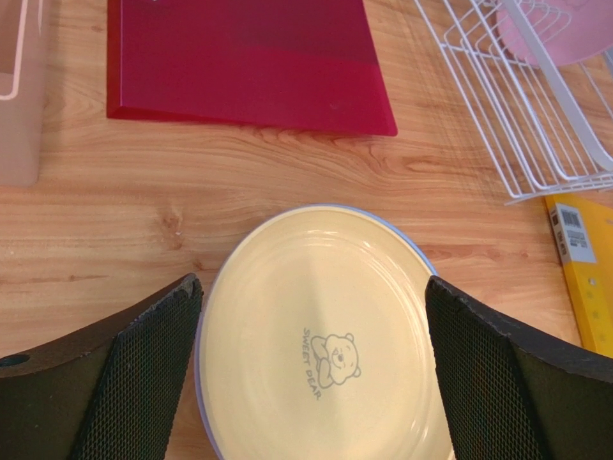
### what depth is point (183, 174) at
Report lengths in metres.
0.31

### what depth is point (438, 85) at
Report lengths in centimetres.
49

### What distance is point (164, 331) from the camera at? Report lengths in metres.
0.11

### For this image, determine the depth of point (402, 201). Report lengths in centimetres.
40

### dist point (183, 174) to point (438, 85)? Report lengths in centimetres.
33

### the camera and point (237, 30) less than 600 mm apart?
yes

